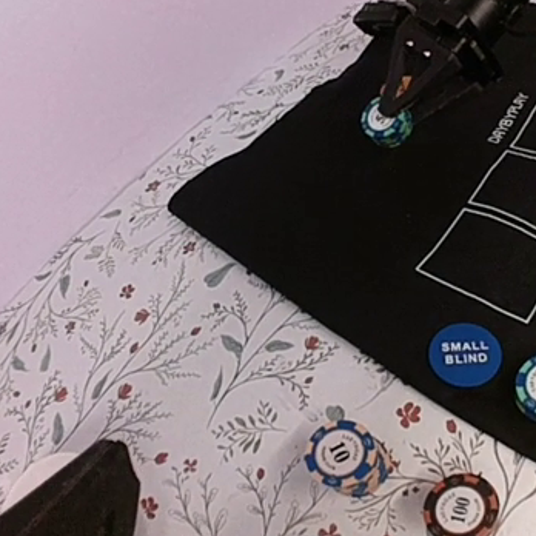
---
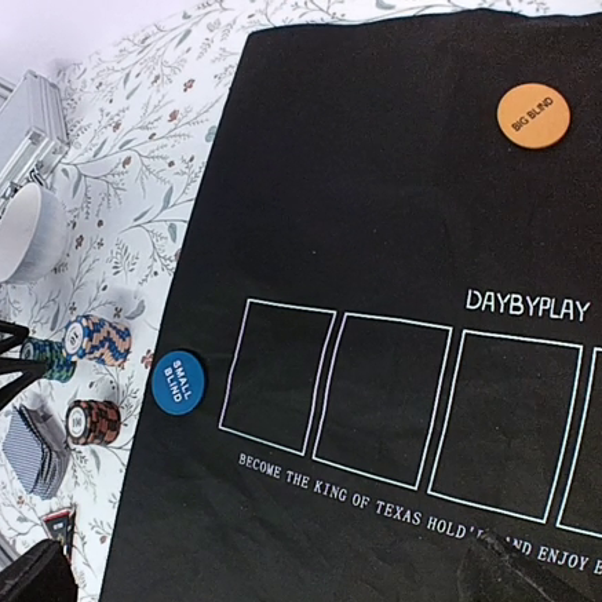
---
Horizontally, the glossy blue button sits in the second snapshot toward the left.
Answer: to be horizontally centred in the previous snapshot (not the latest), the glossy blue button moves left.
